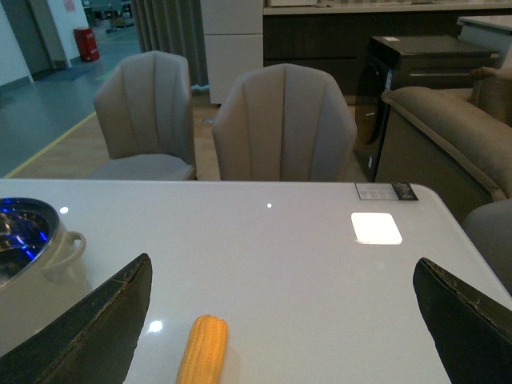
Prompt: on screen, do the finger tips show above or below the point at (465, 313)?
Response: In the camera image, the finger tips are above the point at (465, 313).

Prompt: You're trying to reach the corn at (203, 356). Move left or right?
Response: Left, that's it.

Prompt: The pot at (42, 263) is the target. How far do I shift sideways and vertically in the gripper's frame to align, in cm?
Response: To line the gripper up with the pot at (42, 263) in its own frame, it should move 27.8 cm left and 20.3 cm down.

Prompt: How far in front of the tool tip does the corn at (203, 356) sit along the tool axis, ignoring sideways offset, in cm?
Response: Around 15.4 cm forward.

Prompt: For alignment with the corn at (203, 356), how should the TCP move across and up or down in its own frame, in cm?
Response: The gripper should go 7.1 cm left and 28.4 cm down.

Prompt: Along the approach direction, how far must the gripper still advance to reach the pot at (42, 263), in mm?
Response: The pot at (42, 263): 224 mm.

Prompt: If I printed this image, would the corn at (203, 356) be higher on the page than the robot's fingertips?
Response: No.

